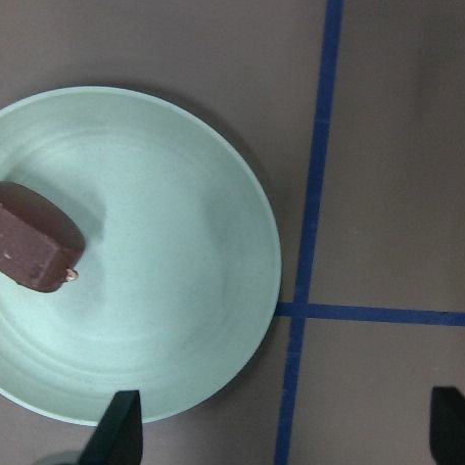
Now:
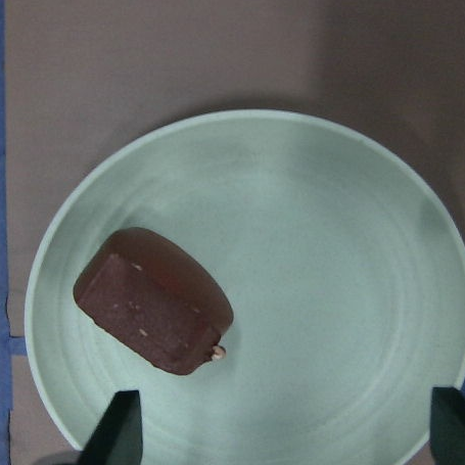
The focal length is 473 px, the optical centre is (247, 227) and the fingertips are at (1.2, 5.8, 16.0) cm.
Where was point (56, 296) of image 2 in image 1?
out of view
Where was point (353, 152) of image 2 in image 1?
[172, 119]
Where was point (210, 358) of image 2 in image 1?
[65, 279]
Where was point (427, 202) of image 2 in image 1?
[234, 160]
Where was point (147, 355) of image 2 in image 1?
[11, 274]
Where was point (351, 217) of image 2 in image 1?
[185, 174]
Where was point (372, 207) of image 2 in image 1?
[198, 165]
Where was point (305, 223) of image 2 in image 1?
[148, 179]
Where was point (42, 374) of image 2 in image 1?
out of view
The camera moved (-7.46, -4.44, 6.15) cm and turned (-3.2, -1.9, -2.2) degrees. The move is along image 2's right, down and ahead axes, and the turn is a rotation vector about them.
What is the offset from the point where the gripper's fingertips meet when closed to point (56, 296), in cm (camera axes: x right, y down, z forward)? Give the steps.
Same point in image 1: out of view, so can't triangulate
Estimated depth ≈ 21.1 cm
Right of the camera = (x - centre x) * depth / focal length = (56 - 247) * 21.1 / 473 = -8.5 cm
Down from the camera = (y - centre y) * depth / focal length = (296 - 227) * 21.1 / 473 = 3.1 cm
Offset = (right, down, depth) - fingertips = (-8.5, 3.1, 21.1) - (1.2, 5.8, 16.0) = (-9.7, -2.7, 5.1) cm
If I closed now, would that point be between the fingertips? no
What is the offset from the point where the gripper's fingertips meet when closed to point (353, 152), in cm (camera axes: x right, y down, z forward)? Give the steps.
Same point in image 1: (172, 119)
Lens distortion: small
Corrected for the turn = (172, 119) rotated by (3.2, 1.9, 2.2) degrees = (192, 89)
Disparity in x = 192 - 353 = -161 px
Pixels from centre = 192 - 247 = -55 px
Depth = (focal length * move right - pixels from centre * move ahead) / disparity = (473 * (-7.46) - (-55) * 6.15) / (-161) = (-3528.58 - (-338.25)) / (-161) = -3190.33 / (-161) = 19.8 cm
Right of the camera = (x - centre x) * depth / focal length = (353 - 247) * 19.8 / 473 = 4.4 cm
Down from the camera = (y - centre y) * depth / focal length = (152 - 227) * 19.8 / 473 = -3.1 cm
Offset = (right, down, depth) - fingertips = (4.4, -3.1, 19.8) - (1.2, 5.8, 16.0) = (3.2, -8.9, 3.8) cm
If I closed now, would that point be between the fingertips? no
